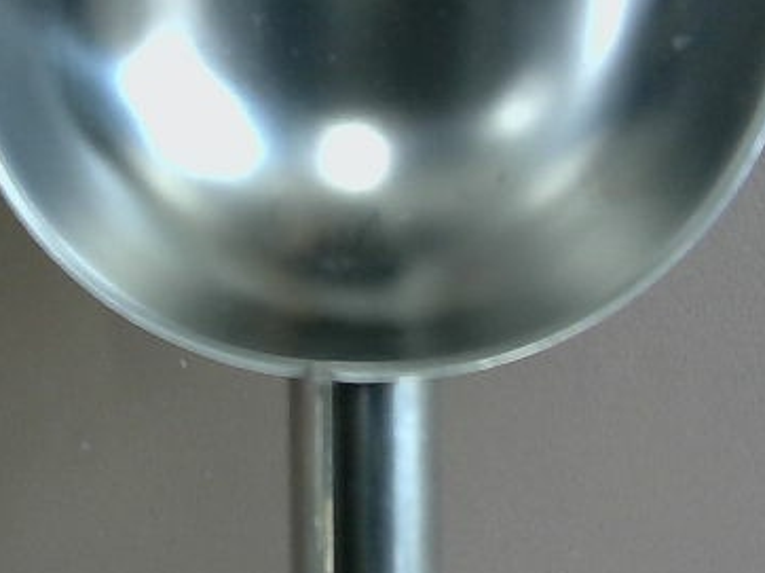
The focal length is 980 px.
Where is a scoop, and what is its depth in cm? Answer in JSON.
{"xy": [375, 30], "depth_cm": 13.8}
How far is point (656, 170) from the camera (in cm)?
13.3
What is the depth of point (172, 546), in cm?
21.0
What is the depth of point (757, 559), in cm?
20.2
